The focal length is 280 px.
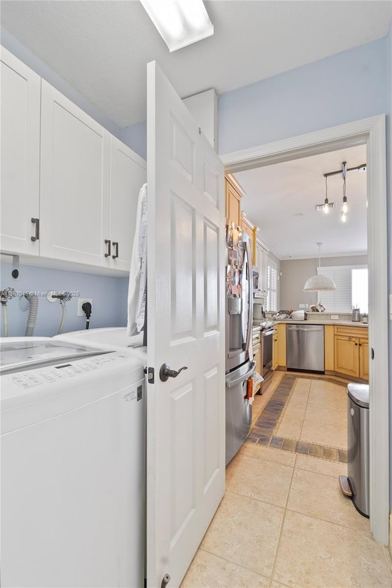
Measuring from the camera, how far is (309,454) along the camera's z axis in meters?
2.28

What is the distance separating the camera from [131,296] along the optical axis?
47.2 inches

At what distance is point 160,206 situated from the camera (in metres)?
1.07

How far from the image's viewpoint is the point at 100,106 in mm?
2154

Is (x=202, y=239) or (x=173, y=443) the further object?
(x=202, y=239)

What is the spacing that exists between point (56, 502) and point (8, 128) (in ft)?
4.47

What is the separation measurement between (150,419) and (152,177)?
0.89 meters

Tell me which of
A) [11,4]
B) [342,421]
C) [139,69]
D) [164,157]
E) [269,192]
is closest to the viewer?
[164,157]

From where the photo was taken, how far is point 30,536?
0.67 metres

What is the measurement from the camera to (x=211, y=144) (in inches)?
73.5

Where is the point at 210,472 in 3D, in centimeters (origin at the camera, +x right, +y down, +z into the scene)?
(8, 99, 156)

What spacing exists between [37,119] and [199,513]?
6.65 ft

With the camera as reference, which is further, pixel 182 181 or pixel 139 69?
pixel 139 69

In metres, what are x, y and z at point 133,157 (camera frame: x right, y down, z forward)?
(-0.44, -0.97, 2.00)

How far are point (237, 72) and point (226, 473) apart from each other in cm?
269

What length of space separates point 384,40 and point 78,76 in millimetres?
1804

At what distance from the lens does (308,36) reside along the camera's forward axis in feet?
4.97

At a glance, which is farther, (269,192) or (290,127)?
(269,192)

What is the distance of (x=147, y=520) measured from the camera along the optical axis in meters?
1.03

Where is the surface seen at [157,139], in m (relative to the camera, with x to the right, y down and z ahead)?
(-0.15, -0.58, 1.06)

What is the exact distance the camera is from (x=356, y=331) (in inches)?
174

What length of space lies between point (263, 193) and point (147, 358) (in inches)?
128

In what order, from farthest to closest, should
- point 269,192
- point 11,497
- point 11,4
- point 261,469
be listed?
1. point 269,192
2. point 261,469
3. point 11,4
4. point 11,497
